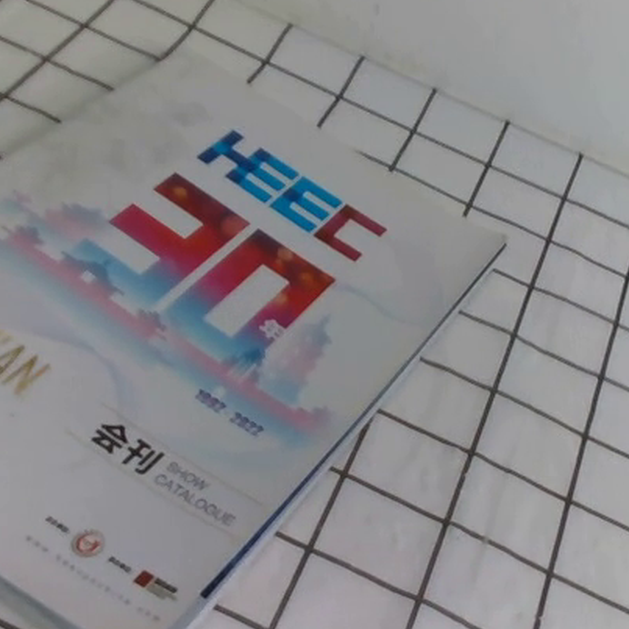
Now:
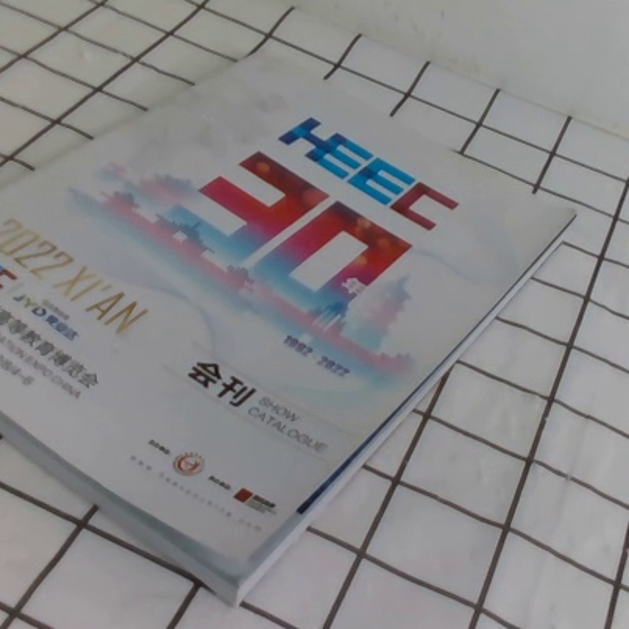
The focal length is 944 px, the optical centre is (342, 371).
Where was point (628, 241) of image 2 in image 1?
[559, 266]
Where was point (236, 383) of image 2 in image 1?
[143, 446]
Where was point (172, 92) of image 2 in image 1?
[86, 100]
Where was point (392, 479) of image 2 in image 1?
[305, 547]
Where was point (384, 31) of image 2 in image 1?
[317, 25]
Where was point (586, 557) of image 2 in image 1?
[498, 628]
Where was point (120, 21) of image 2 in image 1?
[31, 11]
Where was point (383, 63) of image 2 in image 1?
[314, 59]
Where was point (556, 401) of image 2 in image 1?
[476, 455]
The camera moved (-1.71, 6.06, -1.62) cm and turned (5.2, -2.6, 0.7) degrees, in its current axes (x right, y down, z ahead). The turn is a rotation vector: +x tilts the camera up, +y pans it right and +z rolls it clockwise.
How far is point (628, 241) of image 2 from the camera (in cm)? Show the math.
Same point in image 1: (559, 266)
Lens distortion: small
Corrected for the turn = (559, 266) rotated by (-5.2, 2.6, -0.7) degrees = (602, 348)
Parallax in y = 348 − 241 = 107 px
Pixels from centre = 348 − 371 = -23 px
Depth = (focal length × move down − pixels from centre × move ahead) / parallax = (944 × 6.06 − (-23) × (-1.62)) / 107 = (5720.64 − 37.26) / 107 = 5683.38 / 107 = 53.1 cm
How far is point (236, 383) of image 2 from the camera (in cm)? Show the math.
Same point in image 1: (143, 446)
Lens distortion: small
Corrected for the turn = (143, 446) rotated by (-5.2, 2.6, -0.7) degrees = (187, 534)
Parallax in y = 534 − 383 = 151 px
Pixels from centre = 534 − 371 = 163 px
Depth = (focal length × move down − pixels from centre × move ahead) / parallax = (944 × 6.06 − 163 × (-1.62)) / 151 = (5720.64 − (-264.06)) / 151 = 5984.7 / 151 = 39.6 cm
